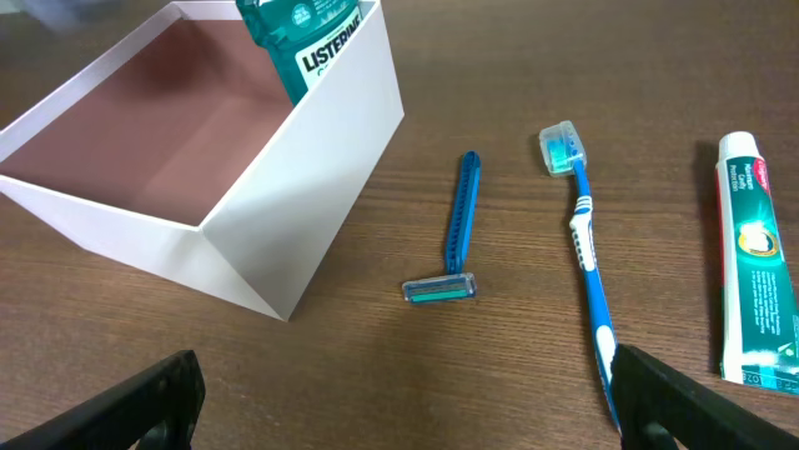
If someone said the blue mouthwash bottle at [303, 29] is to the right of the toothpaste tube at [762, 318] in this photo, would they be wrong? Yes.
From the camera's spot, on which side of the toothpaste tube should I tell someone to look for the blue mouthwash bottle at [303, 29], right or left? Left.
